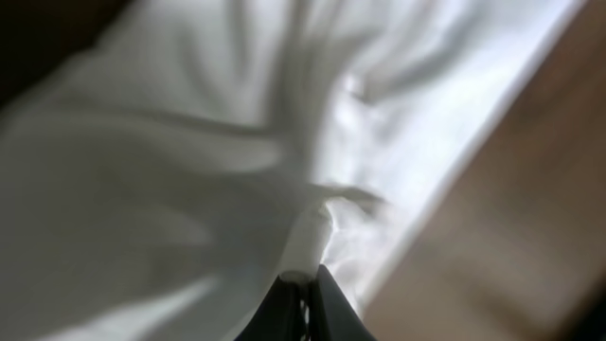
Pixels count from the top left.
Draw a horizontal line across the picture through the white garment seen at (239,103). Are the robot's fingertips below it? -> Yes.
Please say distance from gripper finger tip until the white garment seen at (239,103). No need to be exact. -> Approximately 3 inches.
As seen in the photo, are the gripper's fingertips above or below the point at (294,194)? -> Below.
